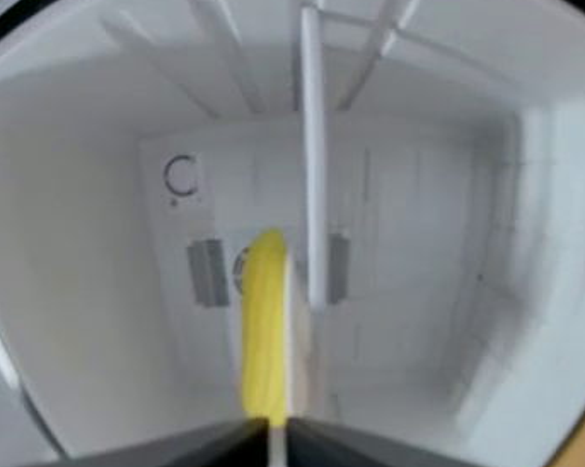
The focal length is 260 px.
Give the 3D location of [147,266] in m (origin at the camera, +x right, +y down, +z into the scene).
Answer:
(-0.166, 0.033, 0.268)

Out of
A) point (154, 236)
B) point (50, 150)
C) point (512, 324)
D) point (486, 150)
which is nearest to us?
point (50, 150)

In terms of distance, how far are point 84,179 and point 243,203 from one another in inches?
6.17

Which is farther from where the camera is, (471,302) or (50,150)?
(471,302)

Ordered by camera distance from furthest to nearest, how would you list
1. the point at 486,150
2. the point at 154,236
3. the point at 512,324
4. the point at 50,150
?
the point at 154,236 → the point at 486,150 → the point at 512,324 → the point at 50,150

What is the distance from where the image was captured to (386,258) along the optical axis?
0.290m

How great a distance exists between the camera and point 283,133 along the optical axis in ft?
0.893

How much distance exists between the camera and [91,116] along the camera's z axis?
6.42 inches

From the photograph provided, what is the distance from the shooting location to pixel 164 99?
0.177 meters

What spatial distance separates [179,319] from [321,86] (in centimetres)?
30.7

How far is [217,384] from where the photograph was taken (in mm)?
317

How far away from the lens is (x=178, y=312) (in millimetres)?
303

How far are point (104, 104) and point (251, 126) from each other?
5.73 inches

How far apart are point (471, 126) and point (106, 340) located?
41.4 centimetres

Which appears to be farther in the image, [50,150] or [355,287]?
[355,287]

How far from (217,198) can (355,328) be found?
0.745ft

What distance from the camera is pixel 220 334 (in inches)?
12.17

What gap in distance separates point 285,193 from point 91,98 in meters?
0.195

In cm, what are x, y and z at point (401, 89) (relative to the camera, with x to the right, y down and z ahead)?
(8.3, -11.3, 18.9)

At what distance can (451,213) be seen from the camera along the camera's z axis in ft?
0.919

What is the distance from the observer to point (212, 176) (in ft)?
0.916

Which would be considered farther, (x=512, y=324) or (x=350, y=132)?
(x=350, y=132)

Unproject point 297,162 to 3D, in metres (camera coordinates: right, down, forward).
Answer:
(0.006, -0.075, 0.278)
